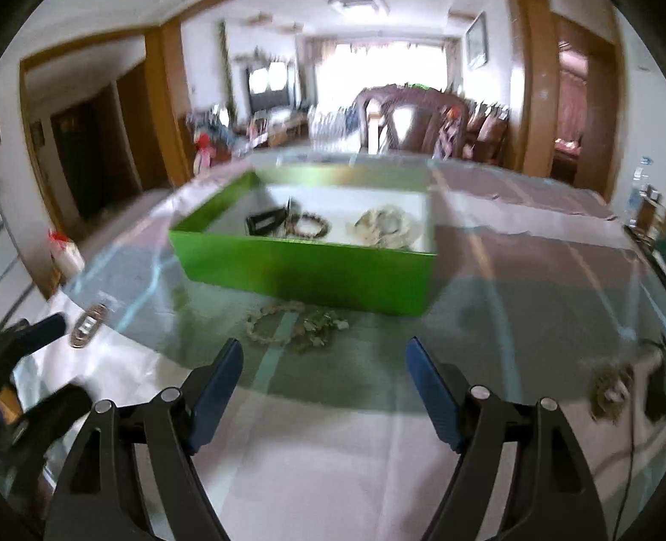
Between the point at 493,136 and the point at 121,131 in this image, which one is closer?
the point at 493,136

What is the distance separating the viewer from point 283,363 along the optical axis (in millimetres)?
209

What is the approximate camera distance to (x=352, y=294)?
237 mm

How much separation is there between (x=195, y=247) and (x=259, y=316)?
103mm

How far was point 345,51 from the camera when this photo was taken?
13.927 ft

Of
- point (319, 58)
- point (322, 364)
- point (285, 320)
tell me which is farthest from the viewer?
point (319, 58)

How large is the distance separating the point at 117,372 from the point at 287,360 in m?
0.190

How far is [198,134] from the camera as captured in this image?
99.98 inches

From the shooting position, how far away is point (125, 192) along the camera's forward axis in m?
3.246

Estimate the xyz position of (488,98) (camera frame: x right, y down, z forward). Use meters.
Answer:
(2.056, -2.259, 2.438)

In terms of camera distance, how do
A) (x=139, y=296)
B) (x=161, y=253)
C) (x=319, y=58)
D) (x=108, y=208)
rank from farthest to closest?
(x=319, y=58), (x=108, y=208), (x=161, y=253), (x=139, y=296)

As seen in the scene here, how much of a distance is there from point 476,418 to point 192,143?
11.893 feet

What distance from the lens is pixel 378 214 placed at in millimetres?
327

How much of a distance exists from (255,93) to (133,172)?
239.5 cm

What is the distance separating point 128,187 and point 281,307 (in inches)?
182.94

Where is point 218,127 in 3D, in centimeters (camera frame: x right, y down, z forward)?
(-137.3, -173.9, 261.7)

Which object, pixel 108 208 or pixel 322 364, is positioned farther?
pixel 108 208

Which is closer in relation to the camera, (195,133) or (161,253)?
(161,253)

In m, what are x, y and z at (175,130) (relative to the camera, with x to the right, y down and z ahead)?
(-1.881, -1.696, 2.407)

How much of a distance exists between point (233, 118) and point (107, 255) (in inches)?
152.56

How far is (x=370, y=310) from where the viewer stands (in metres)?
0.246

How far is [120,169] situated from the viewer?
2.984 metres

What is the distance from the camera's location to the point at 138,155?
113.17 inches
